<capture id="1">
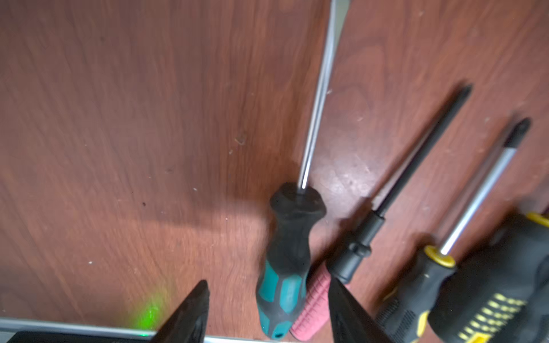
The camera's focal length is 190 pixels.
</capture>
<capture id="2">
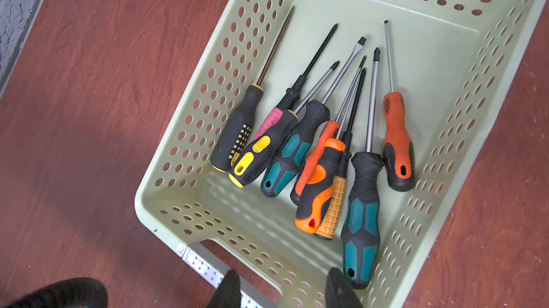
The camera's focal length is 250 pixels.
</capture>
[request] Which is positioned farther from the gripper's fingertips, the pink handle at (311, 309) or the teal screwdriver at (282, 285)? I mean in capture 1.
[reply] the pink handle
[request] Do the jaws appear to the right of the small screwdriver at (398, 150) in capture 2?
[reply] no
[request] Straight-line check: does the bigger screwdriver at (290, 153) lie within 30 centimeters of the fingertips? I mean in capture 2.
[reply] yes
